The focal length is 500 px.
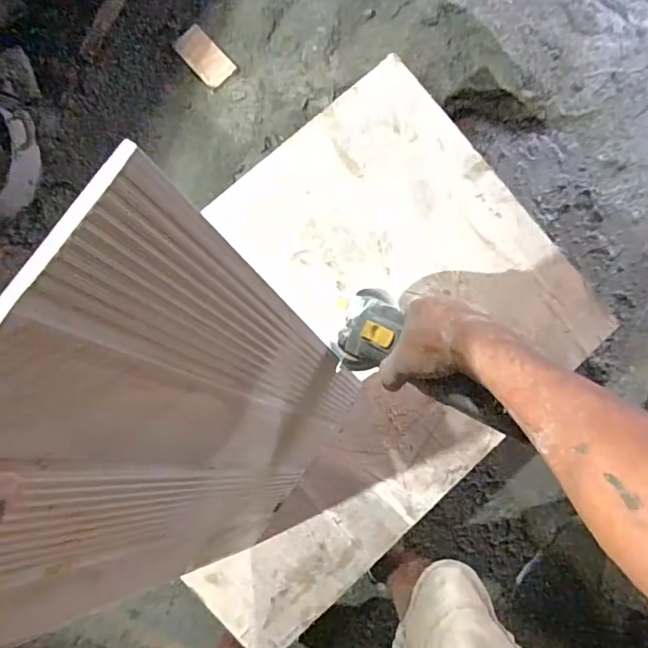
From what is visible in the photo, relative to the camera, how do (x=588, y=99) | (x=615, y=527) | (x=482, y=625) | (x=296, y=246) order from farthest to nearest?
(x=588, y=99) → (x=296, y=246) → (x=482, y=625) → (x=615, y=527)

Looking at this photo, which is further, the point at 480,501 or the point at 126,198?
the point at 480,501

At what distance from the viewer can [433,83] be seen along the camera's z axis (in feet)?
3.65

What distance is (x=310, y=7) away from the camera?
3.436ft

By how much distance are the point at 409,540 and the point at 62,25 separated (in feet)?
4.68

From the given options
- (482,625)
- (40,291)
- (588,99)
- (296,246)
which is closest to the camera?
(40,291)

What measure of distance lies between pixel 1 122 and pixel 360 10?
775 mm

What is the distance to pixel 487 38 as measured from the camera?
3.508ft

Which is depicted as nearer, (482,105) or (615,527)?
(615,527)

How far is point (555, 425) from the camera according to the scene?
0.33 m

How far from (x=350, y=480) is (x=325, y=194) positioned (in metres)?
0.45

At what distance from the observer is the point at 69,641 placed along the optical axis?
3.687ft

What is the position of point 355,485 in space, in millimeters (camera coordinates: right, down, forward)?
(49, 251, 777)

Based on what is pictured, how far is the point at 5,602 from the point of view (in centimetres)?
28.8

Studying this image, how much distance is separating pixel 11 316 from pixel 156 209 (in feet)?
0.24

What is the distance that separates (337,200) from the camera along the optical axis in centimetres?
77.5

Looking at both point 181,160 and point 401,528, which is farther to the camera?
point 181,160

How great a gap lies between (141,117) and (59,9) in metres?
0.29

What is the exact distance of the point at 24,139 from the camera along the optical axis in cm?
100.2

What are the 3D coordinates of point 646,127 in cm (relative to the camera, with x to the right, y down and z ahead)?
(79.6, -48.6, 123.5)

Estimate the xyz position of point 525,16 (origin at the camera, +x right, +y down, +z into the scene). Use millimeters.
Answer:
(471, -719, 1170)

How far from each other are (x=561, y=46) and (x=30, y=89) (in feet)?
4.10

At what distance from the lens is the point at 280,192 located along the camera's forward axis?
2.471 feet
